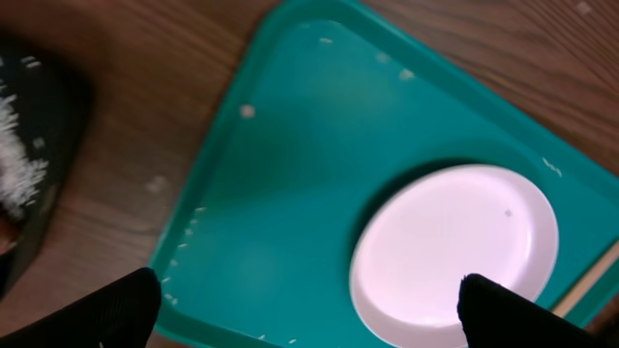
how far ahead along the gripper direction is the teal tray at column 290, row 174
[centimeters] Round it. 15 centimeters
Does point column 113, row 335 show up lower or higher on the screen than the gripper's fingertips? Lower
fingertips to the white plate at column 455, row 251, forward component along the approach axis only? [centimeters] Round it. 16 centimeters
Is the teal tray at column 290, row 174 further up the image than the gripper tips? Yes
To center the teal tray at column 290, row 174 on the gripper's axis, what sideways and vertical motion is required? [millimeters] Left by 15 millimeters / down by 37 millimeters
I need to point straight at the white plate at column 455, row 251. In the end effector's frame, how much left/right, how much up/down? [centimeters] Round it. Right by 13 centimeters / down by 12 centimeters
